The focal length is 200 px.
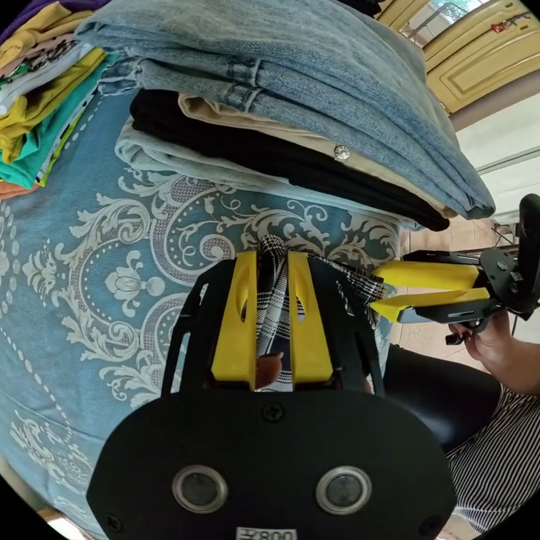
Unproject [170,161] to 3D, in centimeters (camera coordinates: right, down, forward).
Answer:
(-9.8, -10.5, 16.4)

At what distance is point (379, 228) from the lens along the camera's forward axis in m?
0.28

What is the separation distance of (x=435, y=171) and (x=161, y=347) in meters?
0.33

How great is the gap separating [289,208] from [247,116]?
0.460 feet

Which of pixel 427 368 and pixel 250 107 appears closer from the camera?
pixel 250 107

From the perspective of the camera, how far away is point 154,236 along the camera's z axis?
0.21m

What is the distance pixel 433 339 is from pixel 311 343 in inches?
74.46

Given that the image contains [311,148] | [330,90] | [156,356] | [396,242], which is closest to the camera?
[330,90]

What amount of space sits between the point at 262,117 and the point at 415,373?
45.7 centimetres

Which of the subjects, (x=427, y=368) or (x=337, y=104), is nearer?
(x=337, y=104)

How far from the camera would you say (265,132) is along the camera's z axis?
0.477 ft

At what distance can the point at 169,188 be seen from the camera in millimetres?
213

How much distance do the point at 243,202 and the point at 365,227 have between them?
0.600ft

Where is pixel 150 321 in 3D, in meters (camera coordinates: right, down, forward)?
(-0.138, 0.060, 0.203)

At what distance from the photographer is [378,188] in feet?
0.63

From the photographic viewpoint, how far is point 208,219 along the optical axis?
22.5 cm

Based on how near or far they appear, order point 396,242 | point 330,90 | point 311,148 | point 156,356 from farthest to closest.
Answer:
point 396,242 → point 156,356 → point 311,148 → point 330,90

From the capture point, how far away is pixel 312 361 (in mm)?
67

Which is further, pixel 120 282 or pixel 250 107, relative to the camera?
pixel 120 282

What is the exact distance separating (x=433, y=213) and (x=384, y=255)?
0.328 ft

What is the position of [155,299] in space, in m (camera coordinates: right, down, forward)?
(-0.131, 0.035, 0.206)

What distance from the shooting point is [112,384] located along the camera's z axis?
0.18 m

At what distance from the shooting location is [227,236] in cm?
23.0
